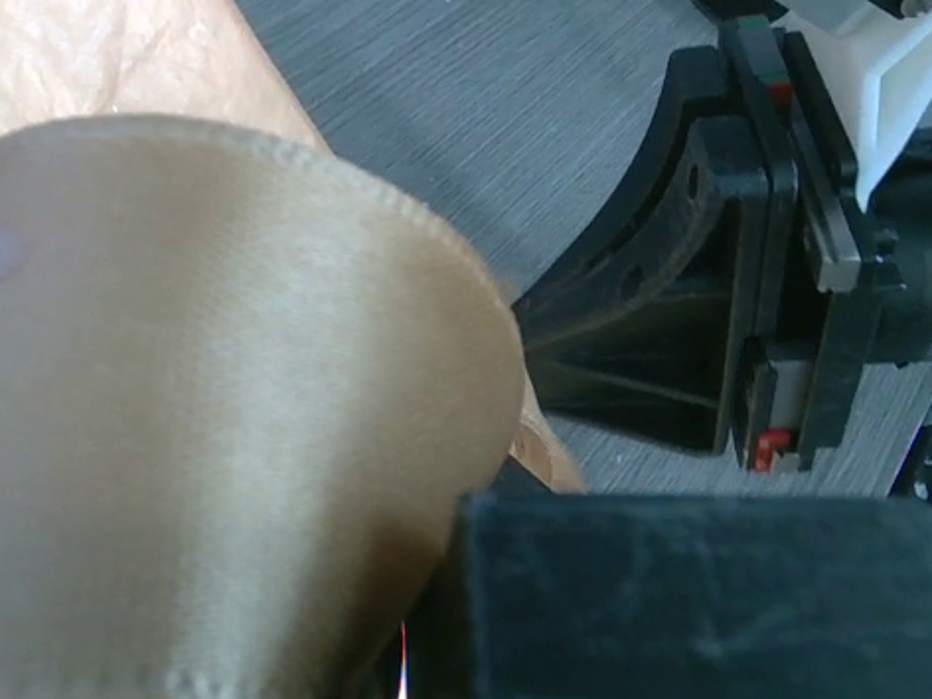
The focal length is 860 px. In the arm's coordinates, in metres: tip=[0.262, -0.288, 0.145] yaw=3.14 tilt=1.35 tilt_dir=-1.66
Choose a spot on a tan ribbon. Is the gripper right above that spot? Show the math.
Tan ribbon: pixel (70, 567)
Where the gripper would land: (233, 503)
Offset right in the picture ≈ -0.051 m
Offset up in the picture ≈ -0.045 m
Picture right, in the arm's axes = (cos(yaw), sin(yaw)) = (cos(3.14), sin(3.14)) = (-1.000, 0.002)
Picture up, in the arm's axes = (-sin(yaw), cos(yaw)) = (-0.002, -1.000)
Move = offset right × picture right + offset up × picture up = -0.051 × (-1.000, 0.002) + (-0.045) × (-0.002, -1.000) = (0.051, 0.045) m
Goal = tip + move = (0.262, -0.288) + (0.051, 0.045) = (0.313, -0.243) m
Distance to move = √(0.051² + 0.045²) = 0.068 m
Lined up (within 0.02 m)? 0.068 ≥ 0.02, so no
